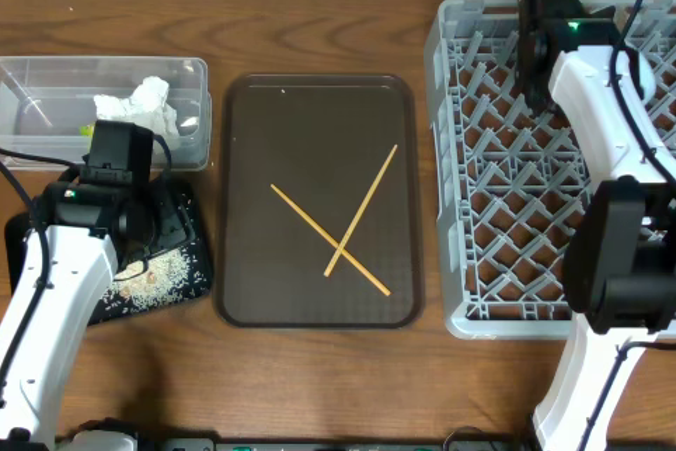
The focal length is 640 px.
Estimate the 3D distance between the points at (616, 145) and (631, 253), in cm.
9.4
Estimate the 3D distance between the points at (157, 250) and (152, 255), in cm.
0.8
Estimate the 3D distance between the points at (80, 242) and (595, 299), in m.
0.424
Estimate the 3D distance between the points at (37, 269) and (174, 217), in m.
0.237
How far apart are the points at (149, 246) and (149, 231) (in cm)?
3.1
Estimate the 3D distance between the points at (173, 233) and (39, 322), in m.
0.267
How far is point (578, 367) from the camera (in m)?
0.600
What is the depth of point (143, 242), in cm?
66.9
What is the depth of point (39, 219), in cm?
53.1
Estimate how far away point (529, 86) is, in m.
0.729
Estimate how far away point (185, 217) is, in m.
0.744
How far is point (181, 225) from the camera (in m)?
0.722
